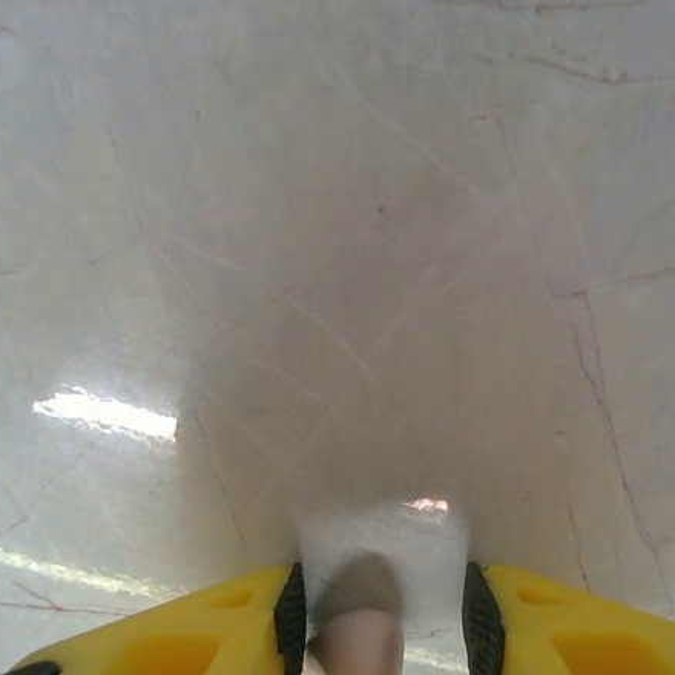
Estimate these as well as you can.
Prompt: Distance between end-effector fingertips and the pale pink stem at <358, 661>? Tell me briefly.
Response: The pale pink stem at <358, 661> sits 1.0 cm from the gripper's fingertips.

